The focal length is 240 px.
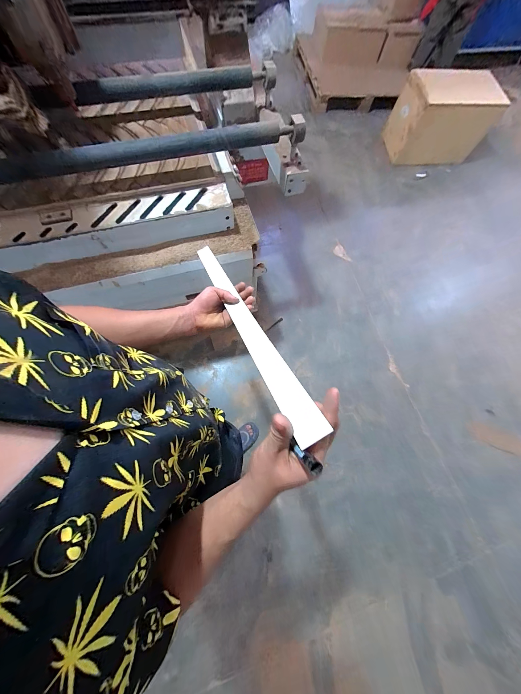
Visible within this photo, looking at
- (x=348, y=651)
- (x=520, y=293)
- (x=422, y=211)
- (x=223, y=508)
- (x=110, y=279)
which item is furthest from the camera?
(x=422, y=211)

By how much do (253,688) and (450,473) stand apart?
1404mm

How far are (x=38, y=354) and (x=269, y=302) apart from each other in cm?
155.9

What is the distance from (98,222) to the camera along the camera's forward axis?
81.6cm

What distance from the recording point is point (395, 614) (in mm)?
1115

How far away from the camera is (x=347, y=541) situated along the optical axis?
1.269 metres

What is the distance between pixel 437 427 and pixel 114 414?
1.790 metres

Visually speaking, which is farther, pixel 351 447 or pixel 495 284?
pixel 495 284

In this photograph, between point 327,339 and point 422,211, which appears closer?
point 327,339

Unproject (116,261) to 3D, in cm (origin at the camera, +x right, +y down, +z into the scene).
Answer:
(-53.5, -31.8, 89.6)

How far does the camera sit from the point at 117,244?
0.890 m

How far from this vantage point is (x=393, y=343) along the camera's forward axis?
169.6 cm

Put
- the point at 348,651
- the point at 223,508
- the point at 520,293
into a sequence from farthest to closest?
the point at 520,293 > the point at 348,651 > the point at 223,508

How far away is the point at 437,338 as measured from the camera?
1.723 meters

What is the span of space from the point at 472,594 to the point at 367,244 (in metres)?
2.141

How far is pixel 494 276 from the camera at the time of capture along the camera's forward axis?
1843mm

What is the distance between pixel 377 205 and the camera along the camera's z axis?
2017mm

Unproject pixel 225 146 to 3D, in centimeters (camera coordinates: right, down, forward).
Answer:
(-12.1, -68.5, 82.2)

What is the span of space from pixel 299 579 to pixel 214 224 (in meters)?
1.723

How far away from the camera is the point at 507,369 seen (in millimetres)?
1625

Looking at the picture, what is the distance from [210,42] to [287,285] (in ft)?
3.910

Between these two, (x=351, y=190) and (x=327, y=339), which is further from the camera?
(x=351, y=190)

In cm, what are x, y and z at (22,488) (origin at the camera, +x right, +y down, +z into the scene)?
(-15.5, 9.2, 15.7)
